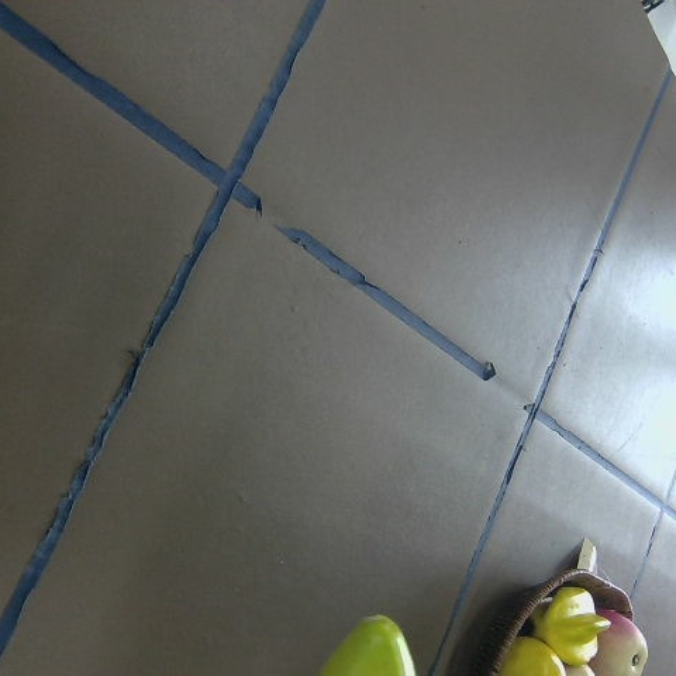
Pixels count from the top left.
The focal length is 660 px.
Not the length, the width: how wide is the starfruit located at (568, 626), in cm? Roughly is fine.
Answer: 6
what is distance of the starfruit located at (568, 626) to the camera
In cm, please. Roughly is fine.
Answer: 62
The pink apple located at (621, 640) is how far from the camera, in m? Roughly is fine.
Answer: 0.69
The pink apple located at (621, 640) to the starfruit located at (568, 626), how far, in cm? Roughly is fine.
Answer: 12
